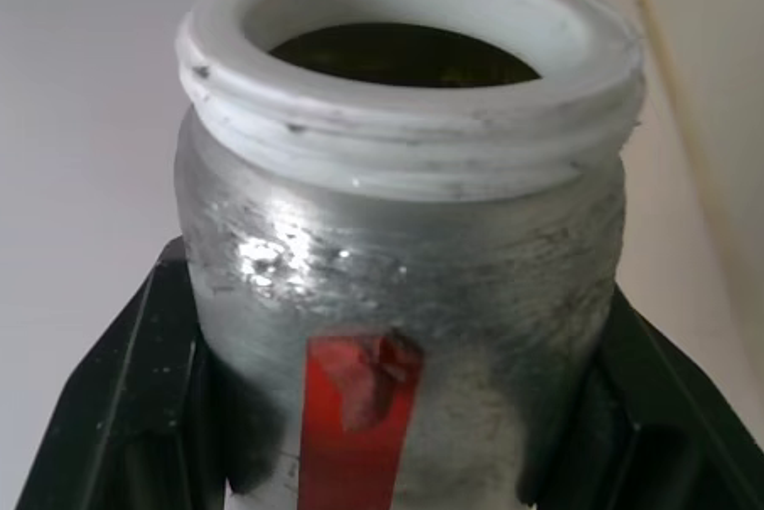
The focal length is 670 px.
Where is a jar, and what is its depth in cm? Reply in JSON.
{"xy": [405, 247], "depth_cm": 5.4}
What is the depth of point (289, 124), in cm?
5.3
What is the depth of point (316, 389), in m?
0.06
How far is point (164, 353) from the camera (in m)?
0.07
